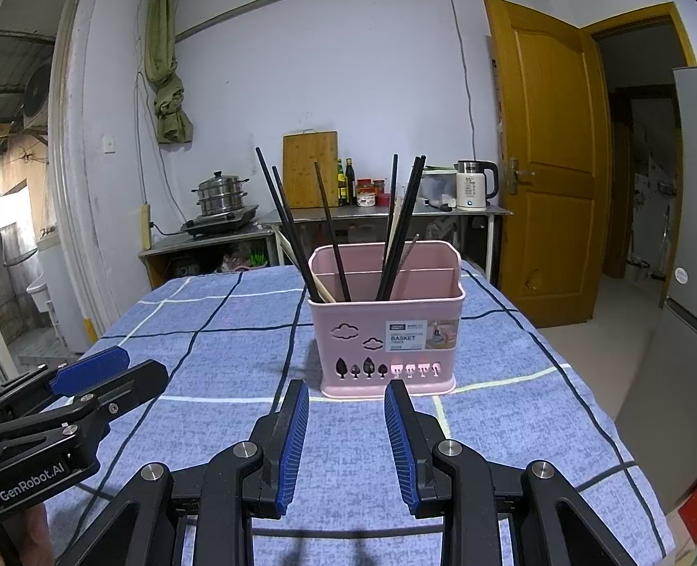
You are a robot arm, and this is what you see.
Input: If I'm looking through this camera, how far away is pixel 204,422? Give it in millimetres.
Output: 284 mm
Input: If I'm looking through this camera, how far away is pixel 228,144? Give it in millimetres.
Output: 1650 mm
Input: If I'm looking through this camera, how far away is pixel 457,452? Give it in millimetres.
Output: 72 mm
